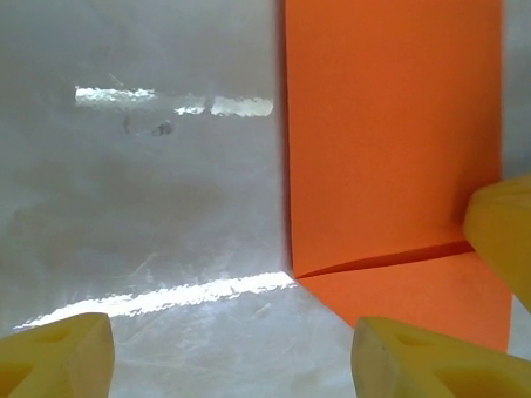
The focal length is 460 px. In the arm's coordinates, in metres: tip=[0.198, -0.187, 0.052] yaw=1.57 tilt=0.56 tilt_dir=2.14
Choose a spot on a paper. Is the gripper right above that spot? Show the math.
Paper: at (390, 105)
Spot straight below the gripper: (164, 268)
Offset right in the picture ≈ 0.080 m
Offset up in the picture ≈ 0.045 m
Picture right, in the arm's axes = (cos(yaw), sin(yaw)) = (cos(1.57), sin(1.57)) = (0.001, 1.000)
Picture up, in the arm's axes = (-sin(yaw), cos(yaw)) = (-1.000, 0.001)
Move = offset right × picture right + offset up × picture up = 0.080 × (0.001, 1.000) + 0.045 × (-1.000, 0.001) = (-0.045, 0.080) m
Target = tip + move = (0.198, -0.187) + (-0.045, 0.080) = (0.153, -0.107) m
Length of the move = √((-0.045)² + 0.080²) = 0.092 m
Lined up (within 0.02 m)? 0.092 ≥ 0.02, so no
